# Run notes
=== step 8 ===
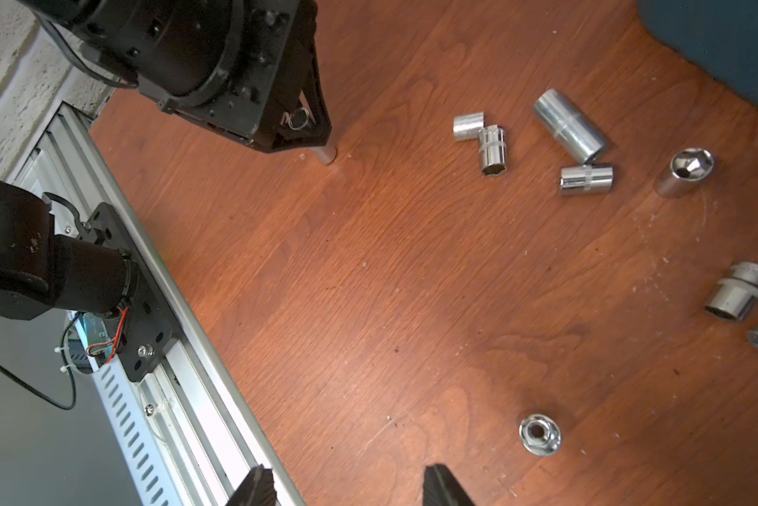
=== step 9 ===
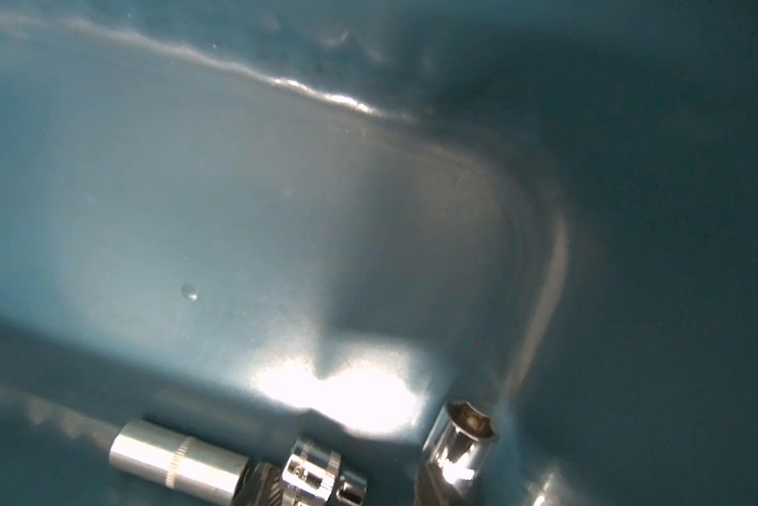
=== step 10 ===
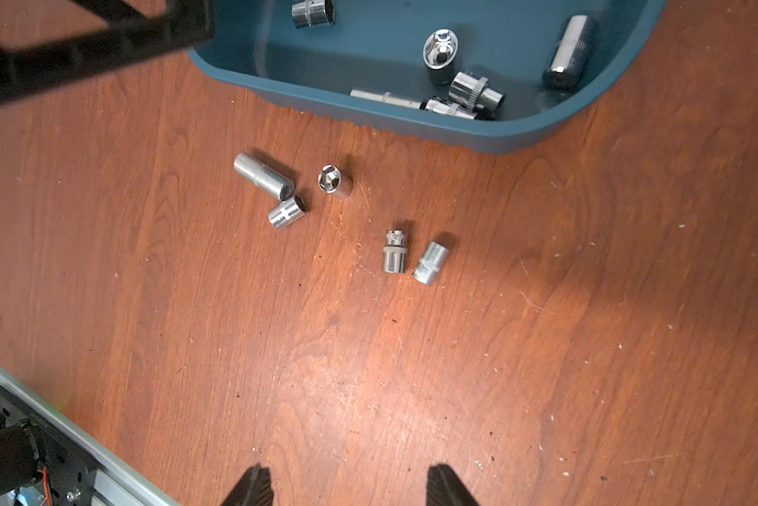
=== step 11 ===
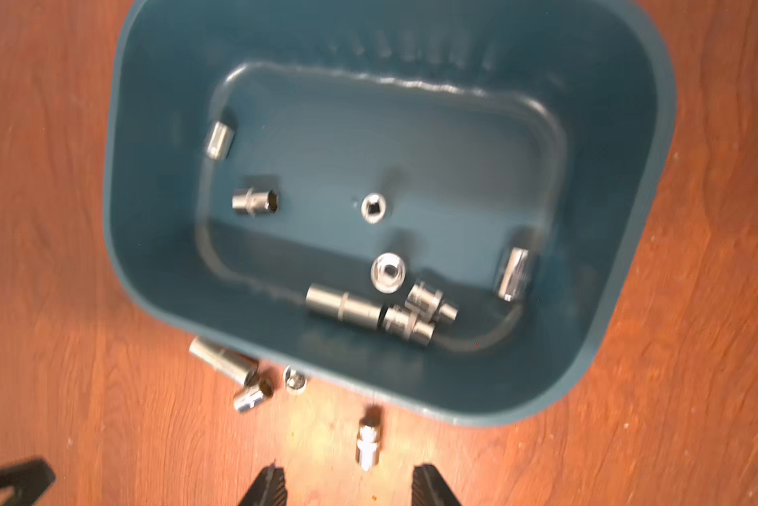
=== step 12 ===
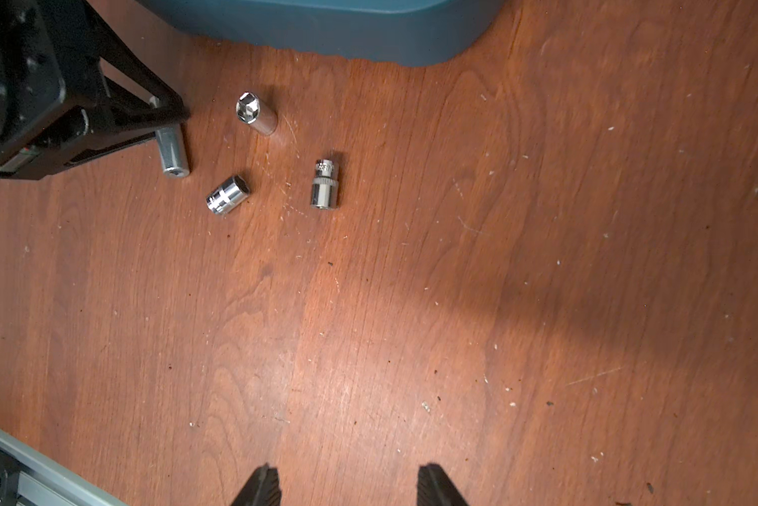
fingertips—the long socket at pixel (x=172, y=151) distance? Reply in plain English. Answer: Looks like 9.0 inches.
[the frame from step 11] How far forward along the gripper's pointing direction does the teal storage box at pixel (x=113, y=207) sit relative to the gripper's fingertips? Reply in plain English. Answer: 4.8 inches from the fingertips.
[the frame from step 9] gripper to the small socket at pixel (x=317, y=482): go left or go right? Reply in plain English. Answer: left
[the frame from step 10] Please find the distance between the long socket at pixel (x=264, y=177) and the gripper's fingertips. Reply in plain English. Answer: 8.3 inches from the fingertips.
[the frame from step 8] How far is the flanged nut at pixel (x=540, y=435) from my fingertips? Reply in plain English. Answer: Around 5.3 inches, I'd say.
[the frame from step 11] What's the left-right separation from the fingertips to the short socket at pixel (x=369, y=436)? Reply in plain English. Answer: Looks like 0.4 inches to the right.
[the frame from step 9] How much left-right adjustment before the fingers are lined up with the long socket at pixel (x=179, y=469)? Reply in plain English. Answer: Roughly 2.5 inches to the left.
